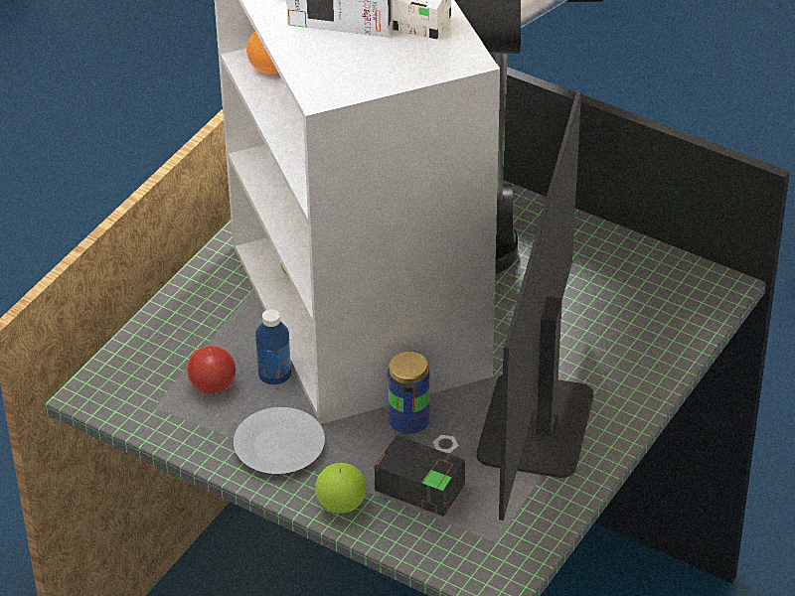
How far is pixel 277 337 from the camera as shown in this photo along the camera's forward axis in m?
4.143

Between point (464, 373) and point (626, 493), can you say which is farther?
point (626, 493)

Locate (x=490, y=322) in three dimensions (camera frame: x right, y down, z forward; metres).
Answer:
(0.158, 0.041, 4.126)

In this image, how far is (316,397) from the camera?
4.112 meters

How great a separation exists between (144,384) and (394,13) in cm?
84.3

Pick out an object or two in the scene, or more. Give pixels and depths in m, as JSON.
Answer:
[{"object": "monitor", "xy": [532, 350], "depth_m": 3.878}, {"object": "plate", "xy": [278, 440], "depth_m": 4.108}]

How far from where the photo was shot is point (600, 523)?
16.648 ft

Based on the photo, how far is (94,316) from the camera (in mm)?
4361

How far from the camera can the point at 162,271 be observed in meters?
4.517

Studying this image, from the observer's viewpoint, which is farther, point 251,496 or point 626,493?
point 626,493

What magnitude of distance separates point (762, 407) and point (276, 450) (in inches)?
62.46

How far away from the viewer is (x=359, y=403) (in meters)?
4.141

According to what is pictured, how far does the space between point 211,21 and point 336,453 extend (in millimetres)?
2506

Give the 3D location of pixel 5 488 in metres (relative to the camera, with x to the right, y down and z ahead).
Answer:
(-0.835, 0.405, 5.170)

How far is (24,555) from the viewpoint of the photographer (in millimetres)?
5032

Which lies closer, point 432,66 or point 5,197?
point 432,66

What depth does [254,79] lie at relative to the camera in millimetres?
4097

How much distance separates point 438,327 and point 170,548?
1.133 meters
